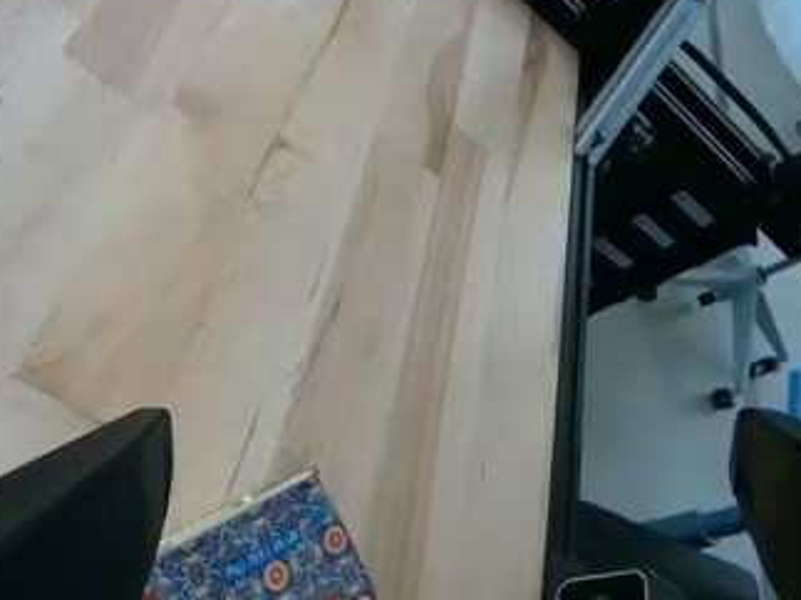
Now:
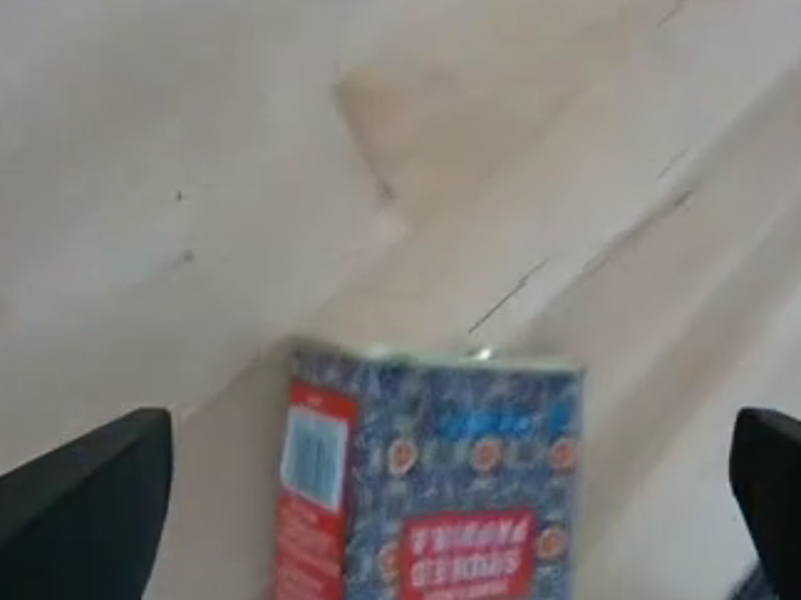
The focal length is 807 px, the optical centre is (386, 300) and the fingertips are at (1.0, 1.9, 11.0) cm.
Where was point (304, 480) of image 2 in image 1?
out of view
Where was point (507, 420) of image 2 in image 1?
[279, 541]
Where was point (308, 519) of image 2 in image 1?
out of view
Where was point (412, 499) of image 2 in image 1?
out of view
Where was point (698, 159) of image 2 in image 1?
[333, 271]
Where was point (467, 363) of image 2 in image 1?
[228, 516]
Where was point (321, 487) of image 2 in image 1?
out of view
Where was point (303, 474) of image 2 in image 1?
out of view
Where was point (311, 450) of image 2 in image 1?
out of view
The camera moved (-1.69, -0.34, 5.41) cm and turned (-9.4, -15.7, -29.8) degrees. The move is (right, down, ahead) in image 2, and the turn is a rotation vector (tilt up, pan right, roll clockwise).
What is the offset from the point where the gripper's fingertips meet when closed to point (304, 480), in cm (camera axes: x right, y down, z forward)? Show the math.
Match in image 1: out of view, so can't triangulate
Depth ≈ 18.0 cm
Right of the camera = (x - centre x) × depth / focal length = (304 - 386) × 18.0 / 807 = -1.8 cm
Down from the camera = (y - centre y) × depth / focal length = (480 - 300) × 18.0 / 807 = 4.0 cm
Offset = (right, down, depth) - fingertips = (-1.8, 4.0, 18.0) - (1.0, 1.9, 11.0) = (-2.8, 2.1, 7.0) cm
Is that point where the fingertips would close? no
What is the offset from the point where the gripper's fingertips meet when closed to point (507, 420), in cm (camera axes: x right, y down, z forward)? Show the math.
Match in image 1: (279, 541)
Lens distortion: small
Without the rotation = (279, 541) rotated by (9.4, 15.7, 29.8) degrees = (424, 379)
Parallax in x = 424 - 507 = -83 px
Pixels from centre = 424 - 386 = 38 px
Depth = (focal length × move right - pixels from centre × move ahead) / parallax = (807 × (-1.69) - 38 × 5.41) / (-83) = (-1363.83 - 205.58) / (-83) = -1569.41 / (-83) = 18.9 cm
Right of the camera = (x - centre x) × depth / focal length = (507 - 386) × 18.9 / 807 = 2.8 cm
Down from the camera = (y - centre y) × depth / focal length = (420 - 300) × 18.9 / 807 = 2.8 cm
Offset = (right, down, depth) - fingertips = (2.8, 2.8, 18.9) - (1.0, 1.9, 11.0) = (1.8, 0.9, 7.9) cm
Is that point where the fingertips would close? no
